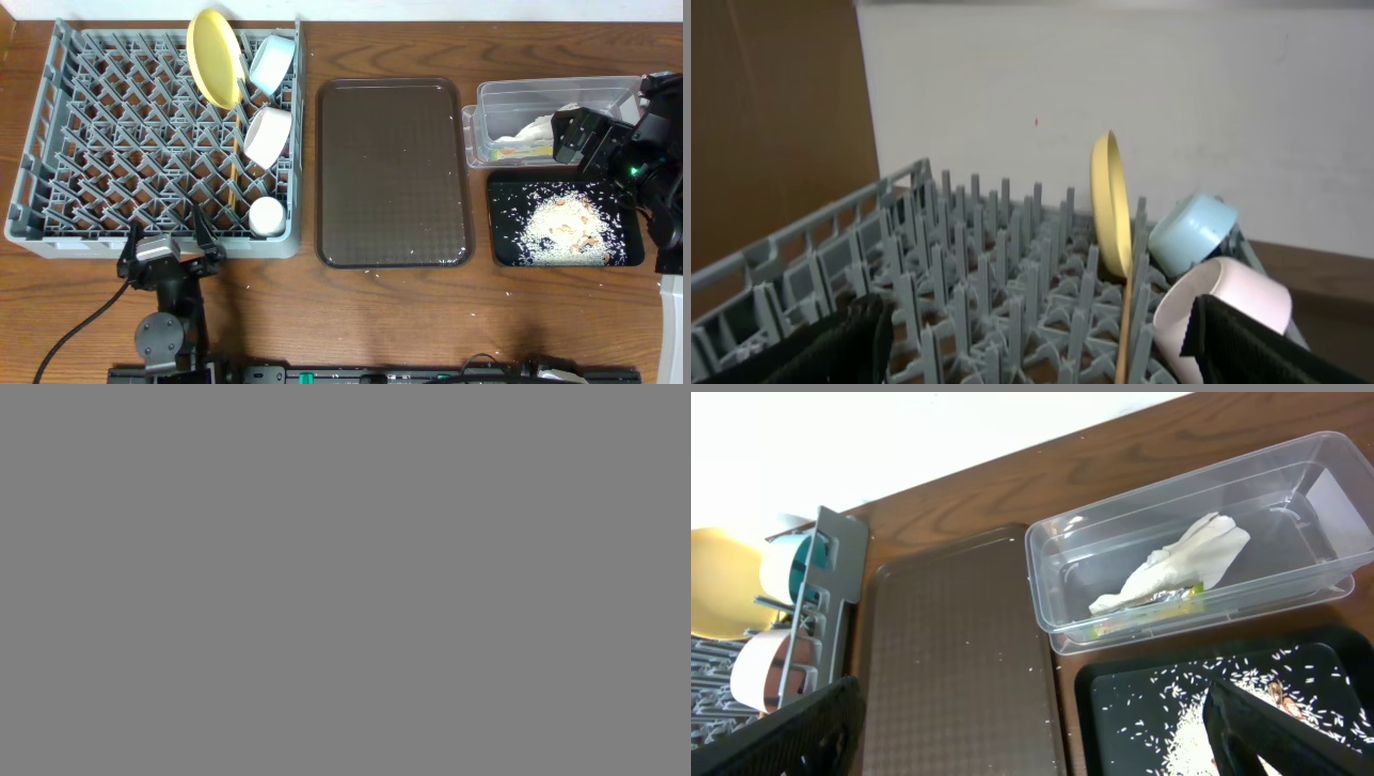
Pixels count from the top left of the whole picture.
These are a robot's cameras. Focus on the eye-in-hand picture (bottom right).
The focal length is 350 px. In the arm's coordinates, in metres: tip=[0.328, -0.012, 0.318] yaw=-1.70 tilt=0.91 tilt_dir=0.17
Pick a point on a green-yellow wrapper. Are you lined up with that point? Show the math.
Green-yellow wrapper: pixel (1154, 610)
Going straight down, the gripper lands at: (1136, 731)
Error right in the image: about 0.036 m
Error up in the image: about 0.116 m
Image right, in the arm's axes = (cos(yaw), sin(yaw)) = (cos(-1.70), sin(-1.70)) = (-0.129, -0.992)
Image up, in the arm's axes = (-sin(yaw), cos(yaw)) = (0.992, -0.129)
Move = error right * image right + error up * image up = 0.036 * (-0.129, -0.992) + 0.116 * (0.992, -0.129) = (0.110, -0.051) m
Target = tip + move = (0.328, -0.012) + (0.110, -0.051) = (0.438, -0.063) m
Length of the move = sqrt(0.110^2 + (-0.051)^2) = 0.121 m
Lined up (within 0.02 m)? 0.121 >= 0.02, so no
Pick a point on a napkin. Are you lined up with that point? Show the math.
Napkin: pixel (1172, 567)
Going straight down, the gripper lands at: (1136, 731)
Error right in the image: about 0.062 m
Error up in the image: about 0.169 m
Image right, in the arm's axes = (cos(yaw), sin(yaw)) = (cos(-1.70), sin(-1.70)) = (-0.129, -0.992)
Image up, in the arm's axes = (-sin(yaw), cos(yaw)) = (0.992, -0.129)
Move = error right * image right + error up * image up = 0.062 * (-0.129, -0.992) + 0.169 * (0.992, -0.129) = (0.160, -0.083) m
Target = tip + move = (0.328, -0.012) + (0.160, -0.083) = (0.488, -0.095) m
Length of the move = sqrt(0.160^2 + (-0.083)^2) = 0.180 m
Lined up (within 0.02 m)? 0.180 >= 0.02, so no
